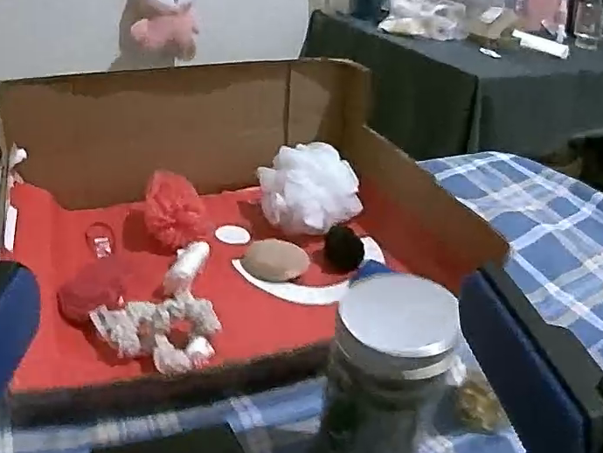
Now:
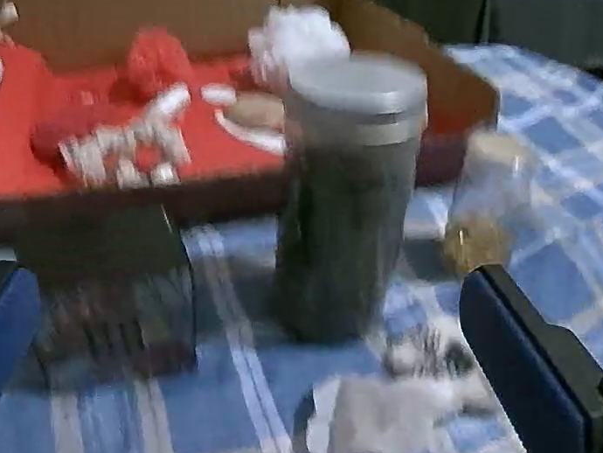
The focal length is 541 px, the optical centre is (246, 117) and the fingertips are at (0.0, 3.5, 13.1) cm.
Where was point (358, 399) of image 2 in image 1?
out of view
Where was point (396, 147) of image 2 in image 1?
[433, 377]
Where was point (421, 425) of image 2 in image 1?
out of view
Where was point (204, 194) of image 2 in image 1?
[240, 371]
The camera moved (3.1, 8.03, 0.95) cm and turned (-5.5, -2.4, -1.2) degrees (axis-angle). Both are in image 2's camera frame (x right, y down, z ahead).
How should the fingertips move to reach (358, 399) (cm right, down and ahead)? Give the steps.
Match in image 1: out of view, so can't triangulate
Depth ≈ 19.5 cm
Right of the camera ≈ 4.5 cm
Down from the camera ≈ 11.4 cm
From the fingertips = (right, down, depth) - fingertips = (4.5, 11.4, 19.5) - (0.0, 3.5, 13.1) = (4.5, 7.9, 6.4) cm
Between the fingers? no
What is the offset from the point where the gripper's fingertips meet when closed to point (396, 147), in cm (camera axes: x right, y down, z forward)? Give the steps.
Match in image 1: (433, 377)
Lens distortion: too large to triangulate
Depth ≈ 19.8 cm
Right of the camera ≈ 5.7 cm
Down from the camera ≈ 1.1 cm
From the fingertips = (right, down, depth) - fingertips = (5.7, 1.1, 19.8) - (0.0, 3.5, 13.1) = (5.7, -2.4, 6.7) cm
Between the fingers? no
